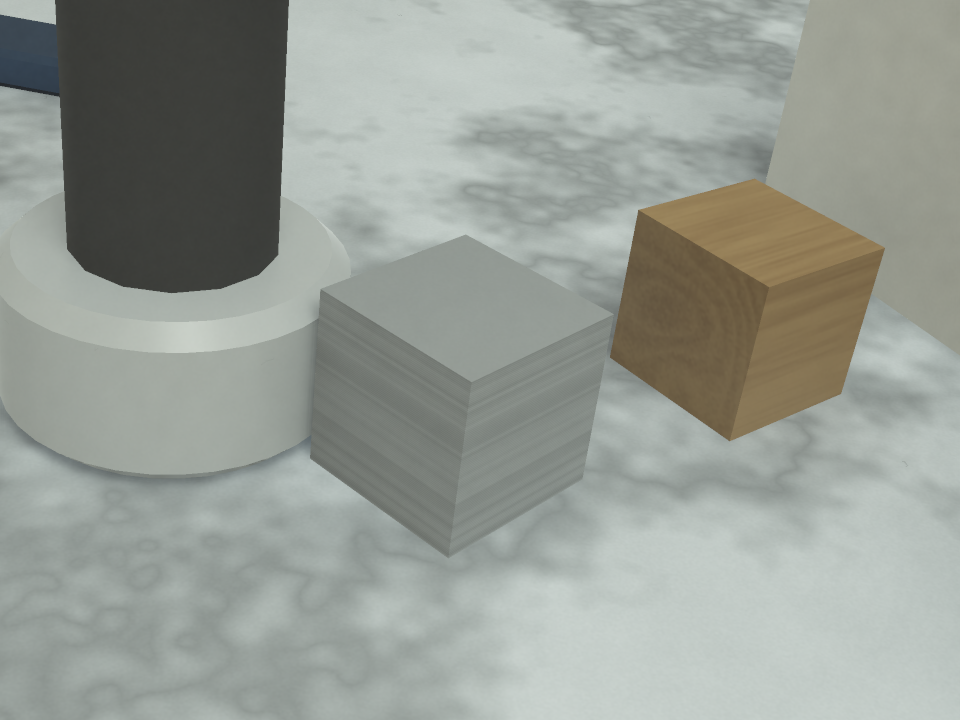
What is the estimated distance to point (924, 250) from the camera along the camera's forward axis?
347 millimetres

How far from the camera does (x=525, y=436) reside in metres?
0.257

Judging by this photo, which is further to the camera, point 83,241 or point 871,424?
point 871,424

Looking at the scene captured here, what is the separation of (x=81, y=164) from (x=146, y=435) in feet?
0.165

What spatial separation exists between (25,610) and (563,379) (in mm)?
102

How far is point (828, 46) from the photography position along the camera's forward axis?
14.31 inches

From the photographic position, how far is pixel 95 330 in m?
0.247

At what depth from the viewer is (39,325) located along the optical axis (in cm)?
24.9

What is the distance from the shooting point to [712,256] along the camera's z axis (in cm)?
28.9

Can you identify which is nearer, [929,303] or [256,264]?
[256,264]

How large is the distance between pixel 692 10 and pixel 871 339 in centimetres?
25.4

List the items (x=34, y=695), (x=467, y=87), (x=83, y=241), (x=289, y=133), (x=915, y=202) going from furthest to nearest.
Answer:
(x=467, y=87) → (x=289, y=133) → (x=915, y=202) → (x=83, y=241) → (x=34, y=695)

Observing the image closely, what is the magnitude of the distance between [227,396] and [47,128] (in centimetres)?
17.4

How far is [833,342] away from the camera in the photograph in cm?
30.7

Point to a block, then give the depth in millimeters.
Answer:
(456, 389), 238 millimeters

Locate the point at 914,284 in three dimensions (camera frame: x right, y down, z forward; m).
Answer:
(0.110, -0.019, 0.352)

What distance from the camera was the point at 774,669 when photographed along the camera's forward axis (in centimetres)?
24.1

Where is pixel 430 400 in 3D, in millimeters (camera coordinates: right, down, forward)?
(-9, 7, 244)
